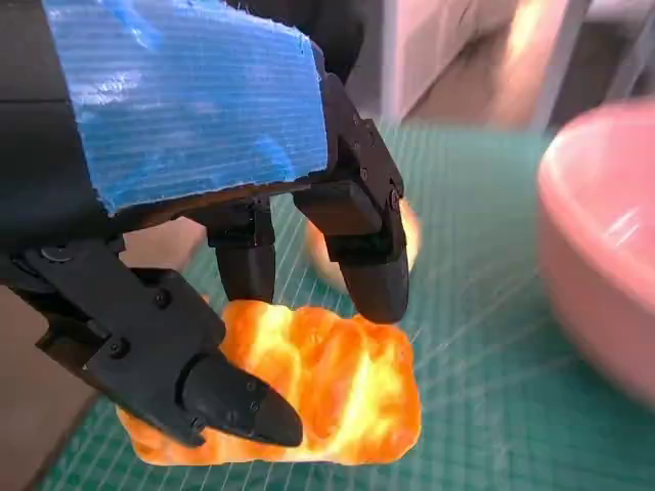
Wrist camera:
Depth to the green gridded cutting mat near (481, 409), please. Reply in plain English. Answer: 20.7 centimeters from the camera.
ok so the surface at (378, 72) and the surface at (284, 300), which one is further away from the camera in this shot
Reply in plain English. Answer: The surface at (378, 72).
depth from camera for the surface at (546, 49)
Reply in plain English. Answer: I'd estimate 247.1 centimeters.
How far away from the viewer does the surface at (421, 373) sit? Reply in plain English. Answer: Looks like 22.3 centimeters.
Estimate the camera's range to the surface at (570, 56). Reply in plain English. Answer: 126.3 centimeters.
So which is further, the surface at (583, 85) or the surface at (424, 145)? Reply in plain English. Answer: The surface at (583, 85) is deeper.
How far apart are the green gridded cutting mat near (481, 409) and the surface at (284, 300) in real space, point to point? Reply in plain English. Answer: Approximately 13.3 centimeters.
